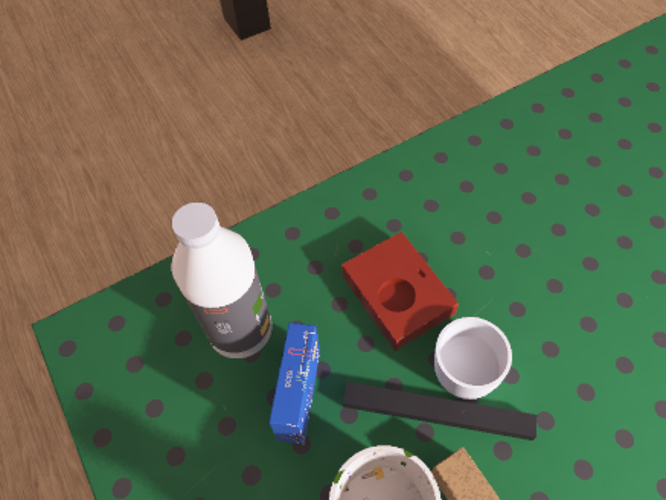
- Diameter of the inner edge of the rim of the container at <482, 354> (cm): 5.9
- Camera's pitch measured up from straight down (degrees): 30
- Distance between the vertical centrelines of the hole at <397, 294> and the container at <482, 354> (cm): 8.9
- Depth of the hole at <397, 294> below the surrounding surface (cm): 1.1
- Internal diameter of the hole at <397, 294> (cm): 3.5
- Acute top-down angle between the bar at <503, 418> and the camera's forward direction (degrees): 75
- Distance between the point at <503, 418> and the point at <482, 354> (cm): 6.1
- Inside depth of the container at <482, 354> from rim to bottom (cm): 3.1
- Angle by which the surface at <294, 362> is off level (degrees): 0
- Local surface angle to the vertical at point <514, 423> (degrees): 90
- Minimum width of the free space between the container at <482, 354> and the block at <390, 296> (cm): 1.6
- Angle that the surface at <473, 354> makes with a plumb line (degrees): 90
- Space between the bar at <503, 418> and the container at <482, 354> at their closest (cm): 0.5
